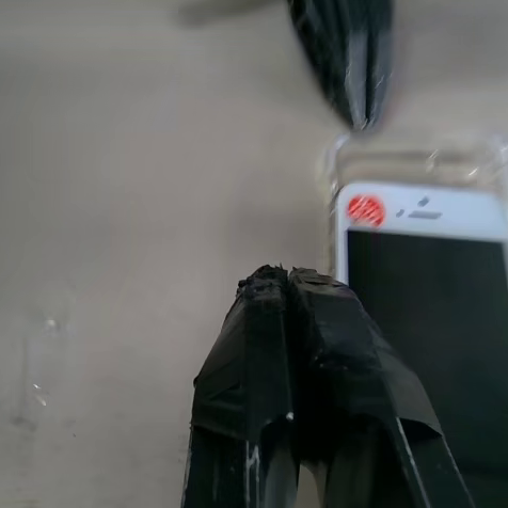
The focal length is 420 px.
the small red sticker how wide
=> I'd estimate 1.2 centimeters.
